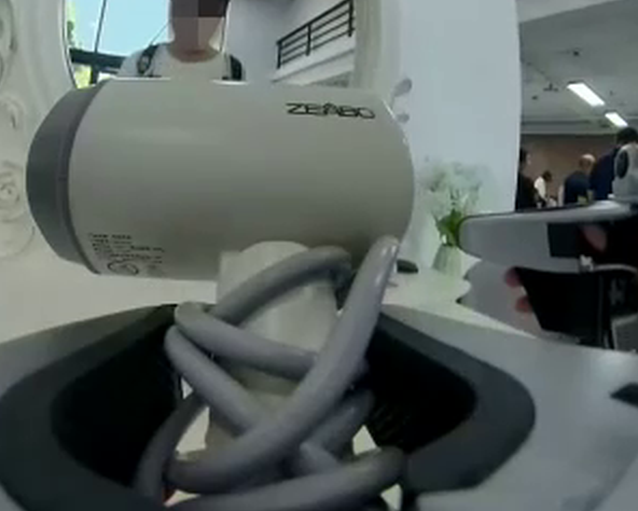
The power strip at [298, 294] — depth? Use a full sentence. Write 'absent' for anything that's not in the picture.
absent

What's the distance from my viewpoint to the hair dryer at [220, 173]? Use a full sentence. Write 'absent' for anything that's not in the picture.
From where the picture was taken, the hair dryer at [220, 173] is about 4 inches away.

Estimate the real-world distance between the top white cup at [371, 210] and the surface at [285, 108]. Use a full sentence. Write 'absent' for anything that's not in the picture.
absent

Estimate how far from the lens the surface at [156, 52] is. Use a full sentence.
Measured from the camera, the surface at [156, 52] is 13 inches away.

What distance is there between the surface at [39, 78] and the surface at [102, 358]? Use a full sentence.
From the surface at [39, 78] to the surface at [102, 358] it is 14 inches.

